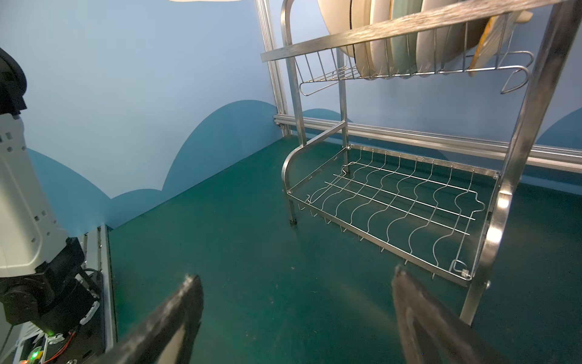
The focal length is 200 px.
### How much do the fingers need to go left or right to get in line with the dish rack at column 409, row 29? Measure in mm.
That's 97 mm to the right.

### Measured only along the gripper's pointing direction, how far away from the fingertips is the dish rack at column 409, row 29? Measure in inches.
5.5 in more.

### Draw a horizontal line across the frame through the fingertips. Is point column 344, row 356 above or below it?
Point column 344, row 356 appears below the fingertips in the frame.

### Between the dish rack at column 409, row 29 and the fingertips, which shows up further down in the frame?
In the frame, the fingertips appear further down.

